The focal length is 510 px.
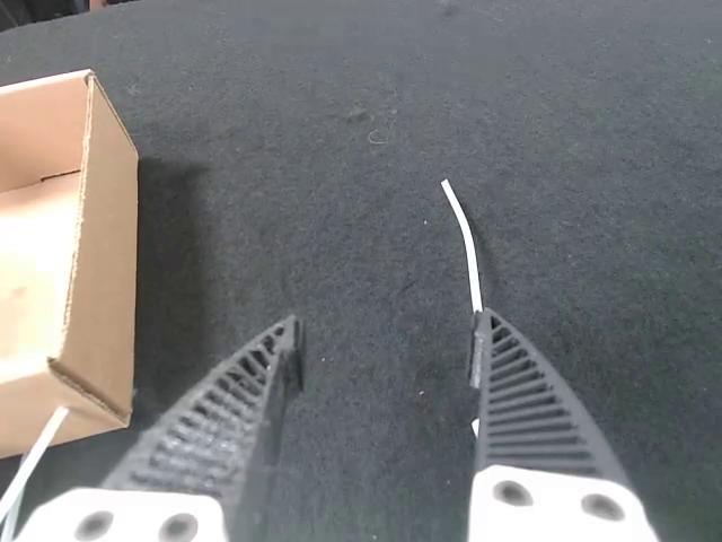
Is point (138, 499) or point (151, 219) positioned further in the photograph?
point (151, 219)

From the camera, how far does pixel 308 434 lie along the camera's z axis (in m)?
0.18

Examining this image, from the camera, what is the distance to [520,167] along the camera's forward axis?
0.25 m

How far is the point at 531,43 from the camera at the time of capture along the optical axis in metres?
0.30

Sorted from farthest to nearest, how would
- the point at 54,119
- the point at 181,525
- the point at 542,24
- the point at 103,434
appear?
the point at 542,24 → the point at 54,119 → the point at 103,434 → the point at 181,525

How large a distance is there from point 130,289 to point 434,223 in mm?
137

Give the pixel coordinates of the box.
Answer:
(62, 283)

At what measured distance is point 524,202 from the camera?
235 millimetres

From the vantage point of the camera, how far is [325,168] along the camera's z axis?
0.854ft

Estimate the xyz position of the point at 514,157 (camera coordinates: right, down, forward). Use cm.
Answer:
(7.9, -5.3, 25.2)

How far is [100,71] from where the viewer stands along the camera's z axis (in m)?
0.33

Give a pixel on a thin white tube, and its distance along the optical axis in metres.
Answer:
[467, 241], 0.226 metres

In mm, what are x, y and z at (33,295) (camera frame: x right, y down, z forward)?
(-144, 14, 230)

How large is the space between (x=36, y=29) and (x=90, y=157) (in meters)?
0.24

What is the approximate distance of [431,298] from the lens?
0.21m

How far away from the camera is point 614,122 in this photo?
0.26 m

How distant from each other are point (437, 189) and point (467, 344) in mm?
83

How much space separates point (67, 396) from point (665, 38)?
346 mm
